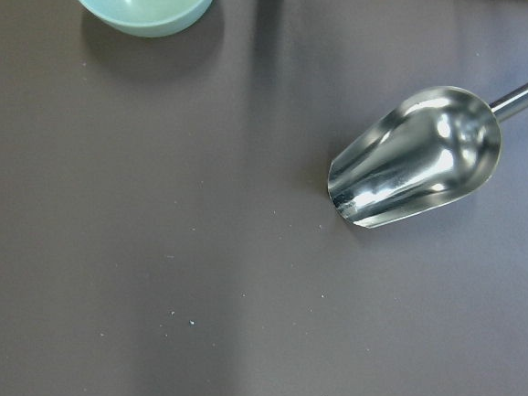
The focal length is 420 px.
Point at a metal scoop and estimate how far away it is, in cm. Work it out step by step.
Location: (427, 154)
Opposite edges: (429, 89), (478, 187)
Size in pixels = √((478 − 429)² + (187 − 89)²) = 110 px
Physical size ≈ 9.3 cm
Distance = focal length × physical size ÷ size in pixels = 420 × 9.3 ÷ 110 = 35.5 cm
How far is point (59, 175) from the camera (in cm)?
38.7
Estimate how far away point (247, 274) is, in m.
0.380
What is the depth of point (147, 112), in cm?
39.4
